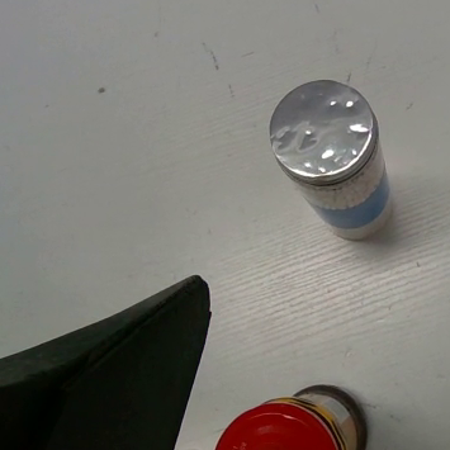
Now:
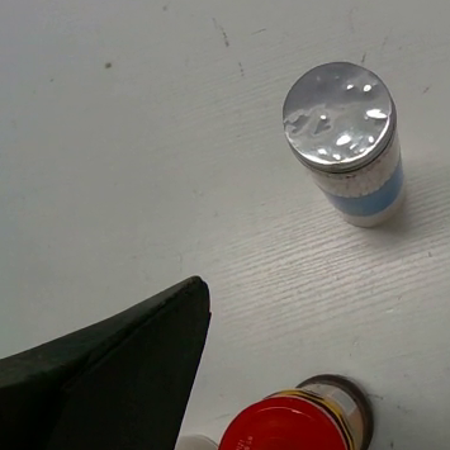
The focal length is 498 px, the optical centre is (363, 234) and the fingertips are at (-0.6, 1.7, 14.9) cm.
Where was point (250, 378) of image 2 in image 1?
[245, 391]
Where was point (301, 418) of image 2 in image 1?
[294, 424]
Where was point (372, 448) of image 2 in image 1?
out of view
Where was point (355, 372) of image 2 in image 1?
[348, 382]
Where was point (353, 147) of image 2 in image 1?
[337, 160]
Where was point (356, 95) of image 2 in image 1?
[339, 111]
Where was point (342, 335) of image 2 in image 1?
[335, 346]
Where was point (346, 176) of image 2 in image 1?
[332, 189]
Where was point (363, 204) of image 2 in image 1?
[350, 217]
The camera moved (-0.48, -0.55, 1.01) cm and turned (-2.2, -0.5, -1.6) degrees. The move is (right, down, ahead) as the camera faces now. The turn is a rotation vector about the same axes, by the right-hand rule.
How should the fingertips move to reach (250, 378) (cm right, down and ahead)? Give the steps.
Same point in image 1: (245, 391)
Lens distortion: small
Without the rotation = (245, 391) rotated by (2.2, 0.5, 1.6) degrees = (247, 367)
Shift in y = 367 - 378 = -11 px
Pixels from centre = 367 - 234 = 133 px
Depth = (focal length · move down - pixels from centre · move ahead) / shift = (498 · (-0.55) - 133 · 1.01) / (-11) = (-273.9 - 134.33) / (-11) = -408.23 / (-11) = 37.1 cm
Right of the camera = (x - centre x) · depth / focal length = (250 - 363) · 37.1 / 498 = -8.4 cm
Down from the camera = (y - centre y) · depth / focal length = (378 - 234) · 37.1 / 498 = 10.7 cm
From the fingertips = (right, down, depth) - fingertips = (-8.4, 10.7, 37.1) - (-0.6, 1.7, 14.9) = (-7.8, 9.0, 22.2) cm
Between the fingers? no
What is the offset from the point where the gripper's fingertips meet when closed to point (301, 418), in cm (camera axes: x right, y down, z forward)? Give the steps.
Same point in image 1: (294, 424)
Lens distortion: small
Without the rotation = (294, 424) rotated by (2.2, 0.5, 1.6) degrees = (294, 400)
Shift in y = 400 - 418 = -18 px
Pixels from centre = 400 - 234 = 166 px
Depth = (focal length · move down - pixels from centre · move ahead) / shift = (498 · (-0.55) - 166 · 1.01) / (-18) = (-273.9 - 167.66) / (-18) = -441.56 / (-18) = 24.5 cm
Right of the camera = (x - centre x) · depth / focal length = (301 - 363) · 24.5 / 498 = -3.1 cm
Down from the camera = (y - centre y) · depth / focal length = (418 - 234) · 24.5 / 498 = 9.1 cm
From the fingertips = (right, down, depth) - fingertips = (-3.1, 9.1, 24.5) - (-0.6, 1.7, 14.9) = (-2.5, 7.4, 9.6) cm
Between the fingers? no
